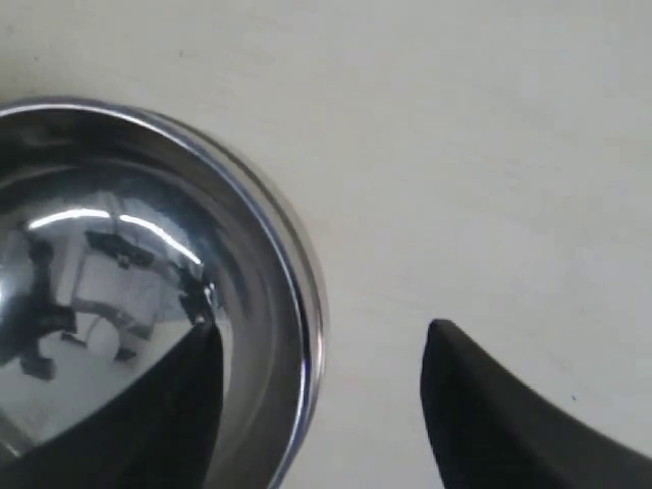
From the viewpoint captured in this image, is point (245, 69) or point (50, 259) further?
point (245, 69)

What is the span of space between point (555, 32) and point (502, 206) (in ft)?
0.22

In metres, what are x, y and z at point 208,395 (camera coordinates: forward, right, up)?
(0.100, -0.023, -0.034)

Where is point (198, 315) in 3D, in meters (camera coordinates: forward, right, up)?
(0.164, -0.041, -0.030)

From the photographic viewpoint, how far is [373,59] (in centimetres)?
20.1

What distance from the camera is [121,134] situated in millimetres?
143

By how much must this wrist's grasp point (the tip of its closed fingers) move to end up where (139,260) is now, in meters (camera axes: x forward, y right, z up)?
(0.043, -0.060, 0.020)

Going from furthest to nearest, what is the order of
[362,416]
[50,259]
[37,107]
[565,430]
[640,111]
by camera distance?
[362,416], [640,111], [50,259], [37,107], [565,430]

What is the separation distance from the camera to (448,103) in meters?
0.20

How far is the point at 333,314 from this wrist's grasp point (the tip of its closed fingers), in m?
0.09

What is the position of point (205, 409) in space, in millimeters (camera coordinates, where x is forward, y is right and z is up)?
(98, -23, -36)

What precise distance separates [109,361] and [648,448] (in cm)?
20.3

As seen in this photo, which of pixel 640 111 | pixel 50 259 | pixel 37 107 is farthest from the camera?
pixel 640 111

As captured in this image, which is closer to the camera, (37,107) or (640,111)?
(37,107)

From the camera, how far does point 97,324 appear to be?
0.17m

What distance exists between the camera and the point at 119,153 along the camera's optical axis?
0.492ft

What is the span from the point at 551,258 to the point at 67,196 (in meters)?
0.17

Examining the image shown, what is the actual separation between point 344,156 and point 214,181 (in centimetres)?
7.5

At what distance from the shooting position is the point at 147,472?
0.07m

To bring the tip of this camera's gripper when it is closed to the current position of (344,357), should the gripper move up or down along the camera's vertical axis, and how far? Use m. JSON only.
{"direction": "down", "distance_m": 0.025}

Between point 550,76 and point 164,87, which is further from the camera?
point 164,87

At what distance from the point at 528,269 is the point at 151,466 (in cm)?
16.6

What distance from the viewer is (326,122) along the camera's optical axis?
20.7 centimetres

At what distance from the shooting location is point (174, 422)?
79 mm

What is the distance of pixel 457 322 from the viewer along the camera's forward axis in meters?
0.20

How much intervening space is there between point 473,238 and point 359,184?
0.05 m

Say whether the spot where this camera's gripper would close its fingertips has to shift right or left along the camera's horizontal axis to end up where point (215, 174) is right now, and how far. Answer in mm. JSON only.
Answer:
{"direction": "left", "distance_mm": 30}
